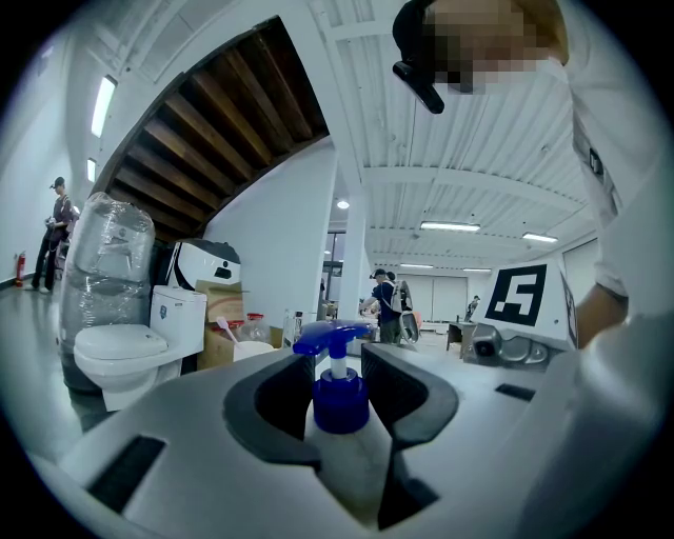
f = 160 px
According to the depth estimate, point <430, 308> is 16 ft from the camera.
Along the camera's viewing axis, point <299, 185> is 5 ft out.
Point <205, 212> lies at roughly 5 ft from the camera.
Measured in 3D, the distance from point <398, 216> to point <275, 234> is 9 ft.
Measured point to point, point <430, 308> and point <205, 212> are 20 ft apart.
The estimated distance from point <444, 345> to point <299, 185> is 16 ft.
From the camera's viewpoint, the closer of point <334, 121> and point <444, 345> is point <334, 121>.
